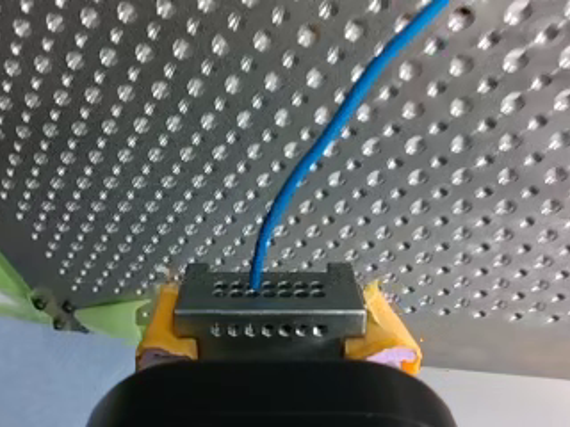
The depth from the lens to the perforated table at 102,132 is 0.298 m.
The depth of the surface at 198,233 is 0.342 m.
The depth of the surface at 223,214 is 0.324 m.
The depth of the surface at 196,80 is 0.261 m.
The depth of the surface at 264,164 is 0.288 m.
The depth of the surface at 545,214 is 0.270 m.
